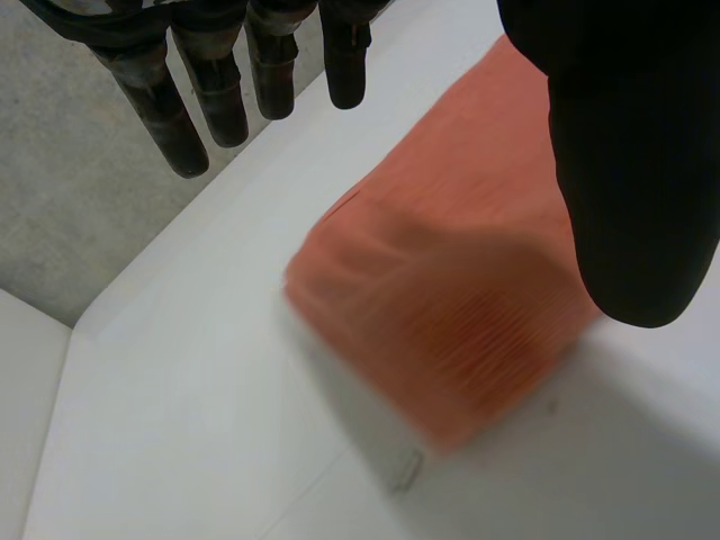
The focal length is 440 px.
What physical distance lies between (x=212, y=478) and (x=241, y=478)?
0.079 feet

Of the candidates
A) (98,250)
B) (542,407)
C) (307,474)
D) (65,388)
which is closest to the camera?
(542,407)

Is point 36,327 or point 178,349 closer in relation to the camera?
point 178,349

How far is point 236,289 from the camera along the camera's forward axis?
0.356m

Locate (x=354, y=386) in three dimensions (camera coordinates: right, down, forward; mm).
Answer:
(-3, 52, 205)

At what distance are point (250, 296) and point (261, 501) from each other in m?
0.168

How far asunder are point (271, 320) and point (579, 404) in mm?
201

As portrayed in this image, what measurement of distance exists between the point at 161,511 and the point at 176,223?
449mm

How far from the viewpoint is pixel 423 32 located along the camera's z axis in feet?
1.642

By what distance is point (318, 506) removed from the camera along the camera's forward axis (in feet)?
0.571

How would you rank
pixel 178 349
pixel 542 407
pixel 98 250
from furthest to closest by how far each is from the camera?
pixel 98 250, pixel 178 349, pixel 542 407

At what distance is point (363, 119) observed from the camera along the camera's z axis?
434mm

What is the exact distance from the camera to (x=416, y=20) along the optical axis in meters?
0.541

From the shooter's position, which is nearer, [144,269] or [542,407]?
[542,407]

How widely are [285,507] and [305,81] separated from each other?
60.4 centimetres

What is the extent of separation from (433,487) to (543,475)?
0.038m

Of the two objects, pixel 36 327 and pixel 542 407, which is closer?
pixel 542 407

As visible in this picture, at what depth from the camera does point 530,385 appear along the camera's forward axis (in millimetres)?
152

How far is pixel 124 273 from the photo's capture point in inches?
24.14

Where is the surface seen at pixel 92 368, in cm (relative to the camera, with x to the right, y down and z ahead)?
(-27.8, 9.8, 45.4)

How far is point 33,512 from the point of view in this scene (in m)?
0.334

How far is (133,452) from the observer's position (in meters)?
0.293

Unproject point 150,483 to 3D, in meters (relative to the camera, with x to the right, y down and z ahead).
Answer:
(-0.124, 0.124, 0.258)
